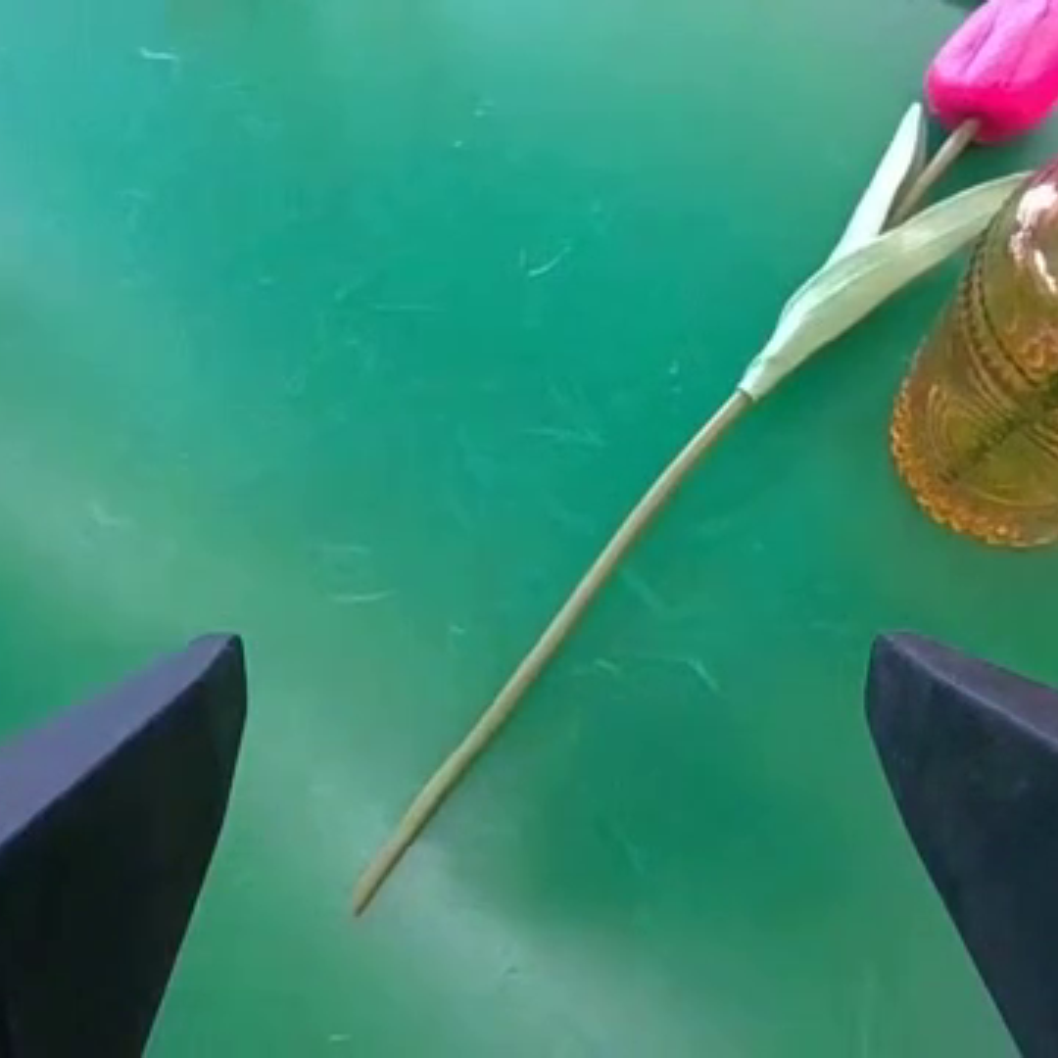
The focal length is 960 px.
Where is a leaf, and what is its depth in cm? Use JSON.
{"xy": [900, 254], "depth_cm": 25.6}
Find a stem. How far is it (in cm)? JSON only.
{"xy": [445, 780], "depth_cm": 26.5}
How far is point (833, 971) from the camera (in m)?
0.236
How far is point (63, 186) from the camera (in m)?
0.347
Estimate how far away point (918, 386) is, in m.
0.239
